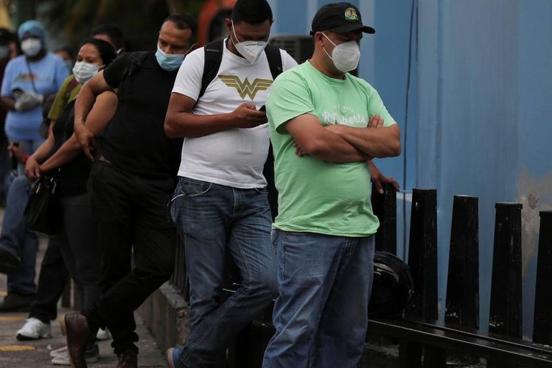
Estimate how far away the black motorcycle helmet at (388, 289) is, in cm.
1012.5
